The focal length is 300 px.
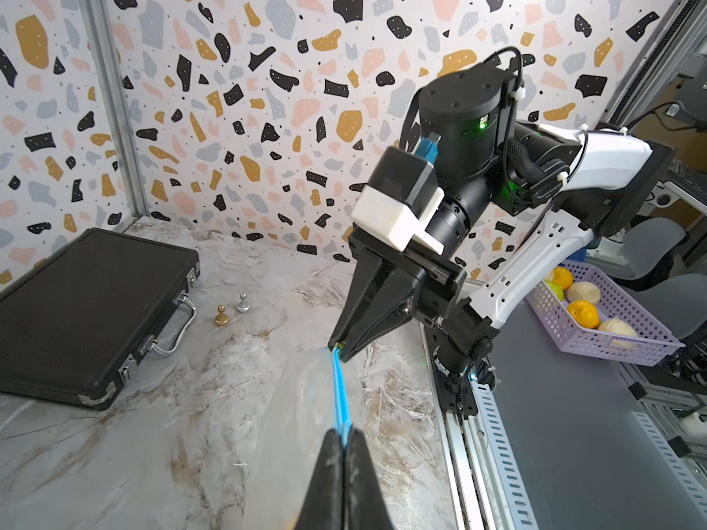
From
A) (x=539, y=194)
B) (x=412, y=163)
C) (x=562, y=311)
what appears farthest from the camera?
(x=562, y=311)

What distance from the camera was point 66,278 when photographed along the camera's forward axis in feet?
1.526

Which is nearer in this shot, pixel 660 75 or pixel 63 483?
pixel 63 483

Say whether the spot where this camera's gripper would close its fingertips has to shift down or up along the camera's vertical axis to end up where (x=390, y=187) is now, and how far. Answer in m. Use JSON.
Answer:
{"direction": "up", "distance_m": 0.094}

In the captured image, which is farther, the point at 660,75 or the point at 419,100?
the point at 660,75

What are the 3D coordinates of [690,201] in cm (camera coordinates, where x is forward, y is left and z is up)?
(58.8, -64.1, 11.3)

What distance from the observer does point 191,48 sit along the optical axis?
592 millimetres

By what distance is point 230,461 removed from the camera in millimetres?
390

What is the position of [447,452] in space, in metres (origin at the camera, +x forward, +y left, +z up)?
(0.475, -0.151, -0.283)

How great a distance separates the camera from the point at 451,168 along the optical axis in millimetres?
242

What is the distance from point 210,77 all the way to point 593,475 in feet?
3.287

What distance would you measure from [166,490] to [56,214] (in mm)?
512

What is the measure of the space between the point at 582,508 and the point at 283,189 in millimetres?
805

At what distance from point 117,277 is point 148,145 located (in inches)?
13.81

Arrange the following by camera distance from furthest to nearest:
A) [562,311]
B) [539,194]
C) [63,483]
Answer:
1. [562,311]
2. [63,483]
3. [539,194]

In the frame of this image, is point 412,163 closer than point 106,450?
Yes

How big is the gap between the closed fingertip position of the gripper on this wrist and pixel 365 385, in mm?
459

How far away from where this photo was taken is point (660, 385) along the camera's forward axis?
2.511 feet

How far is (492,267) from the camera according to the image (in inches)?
32.79

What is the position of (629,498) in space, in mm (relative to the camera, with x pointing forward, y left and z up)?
(496, -461, -366)

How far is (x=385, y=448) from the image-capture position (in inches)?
17.88

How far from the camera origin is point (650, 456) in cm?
57.0

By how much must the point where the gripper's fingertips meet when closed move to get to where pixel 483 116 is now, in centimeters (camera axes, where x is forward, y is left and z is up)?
(11.9, -9.2, 15.0)

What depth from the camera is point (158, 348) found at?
462mm

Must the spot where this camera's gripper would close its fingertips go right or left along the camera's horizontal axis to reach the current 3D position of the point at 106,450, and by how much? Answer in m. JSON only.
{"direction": "left", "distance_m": 0.314}

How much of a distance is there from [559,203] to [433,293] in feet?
1.205

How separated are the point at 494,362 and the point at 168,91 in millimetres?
886
